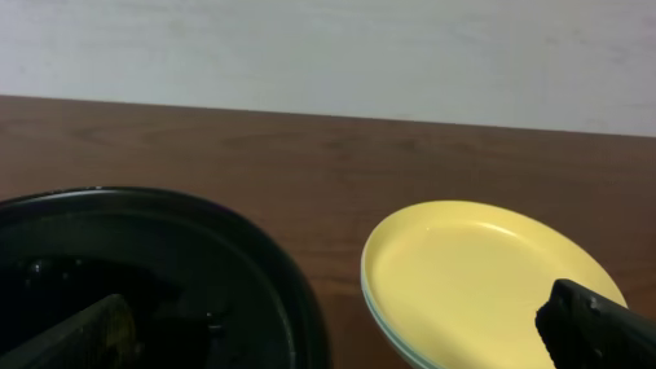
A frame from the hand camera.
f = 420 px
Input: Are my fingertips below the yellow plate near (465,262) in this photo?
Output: yes
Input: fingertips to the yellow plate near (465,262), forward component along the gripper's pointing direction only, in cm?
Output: 21.5
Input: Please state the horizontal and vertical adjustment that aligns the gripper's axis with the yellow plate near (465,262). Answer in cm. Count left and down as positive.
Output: -11.3, 14.5
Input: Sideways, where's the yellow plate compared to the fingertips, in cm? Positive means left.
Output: -11.3
